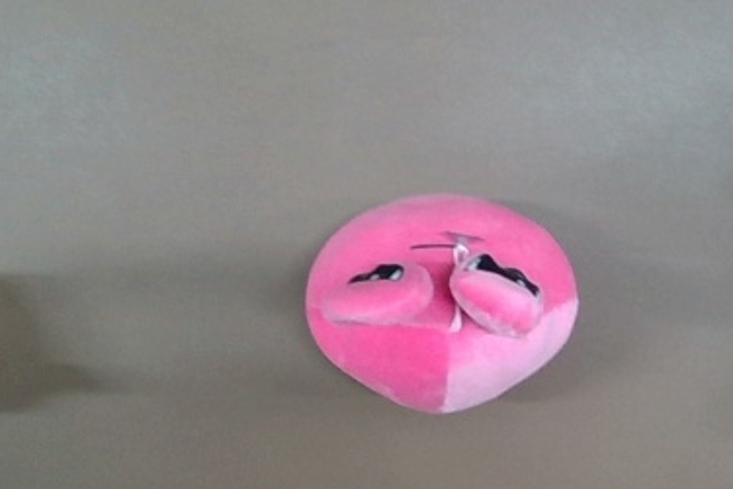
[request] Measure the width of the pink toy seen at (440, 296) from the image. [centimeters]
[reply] 17 centimetres
